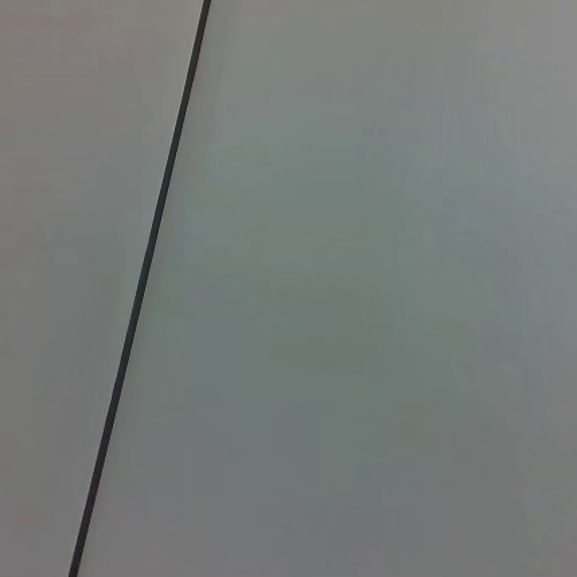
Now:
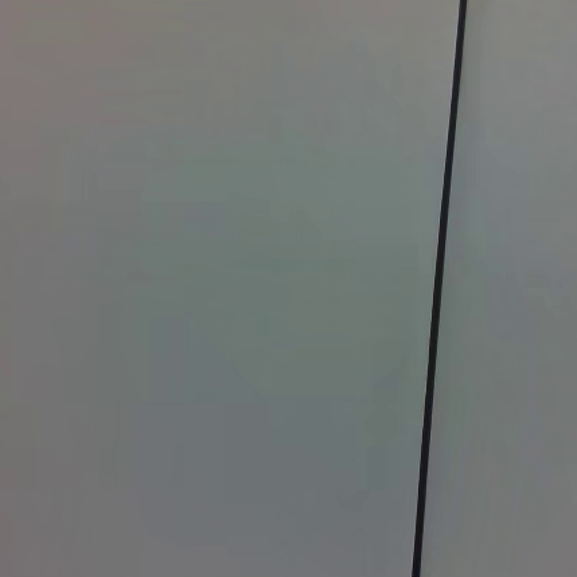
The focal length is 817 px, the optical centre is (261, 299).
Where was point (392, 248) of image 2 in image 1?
[98, 232]
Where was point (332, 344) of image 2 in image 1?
[20, 322]
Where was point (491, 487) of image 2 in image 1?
[162, 478]
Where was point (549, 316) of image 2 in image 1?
[239, 318]
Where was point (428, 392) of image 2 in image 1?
[116, 380]
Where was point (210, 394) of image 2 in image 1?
out of view
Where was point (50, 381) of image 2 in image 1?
out of view
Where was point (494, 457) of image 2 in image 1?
[169, 449]
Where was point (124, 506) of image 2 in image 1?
out of view
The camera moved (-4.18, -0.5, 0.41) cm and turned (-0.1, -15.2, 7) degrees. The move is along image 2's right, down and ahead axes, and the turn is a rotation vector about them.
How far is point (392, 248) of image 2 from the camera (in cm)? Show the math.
Match in image 1: (98, 232)
Lens distortion: small
With the camera's turn undone = (98, 232) rotated by (0.1, 15.2, -7) degrees = (310, 239)
Disparity in x = 310 - 392 = -82 px
Pixels from centre = 310 - 261 = 49 px
Depth = (focal length · move right - pixels from centre · move ahead) / disparity = (817 · (-4.18) - 49 · 0.41) / (-82) = (-3415.06 - 20.09) / (-82) = -3435.15 / (-82) = 41.9 cm
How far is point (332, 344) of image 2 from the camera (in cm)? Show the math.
Match in image 1: (20, 322)
Lens distortion: small
With the camera's turn undone = (20, 322) rotated by (0.1, 15.2, -7) degrees = (247, 335)
Disparity in x = 247 - 332 = -85 px
Pixels from centre = 247 - 261 = -14 px
Depth = (focal length · move right - pixels from centre · move ahead) / disparity = (817 · (-4.18) - (-14) · 0.41) / (-85) = (-3415.06 - (-5.74)) / (-85) = -3409.32 / (-85) = 40.1 cm
